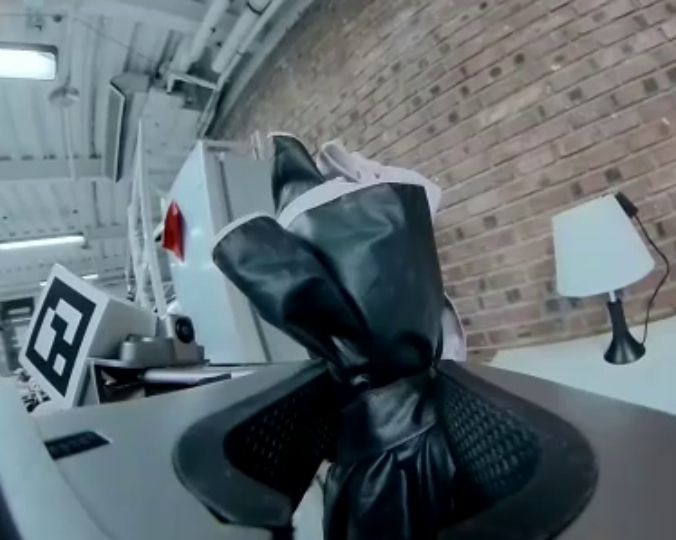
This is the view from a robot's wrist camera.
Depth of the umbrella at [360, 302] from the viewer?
3.9 inches

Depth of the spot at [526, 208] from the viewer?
24.6 inches

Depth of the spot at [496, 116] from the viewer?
24.3 inches

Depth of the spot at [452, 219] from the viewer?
31.3 inches

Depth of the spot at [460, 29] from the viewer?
24.0 inches

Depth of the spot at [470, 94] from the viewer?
25.6 inches

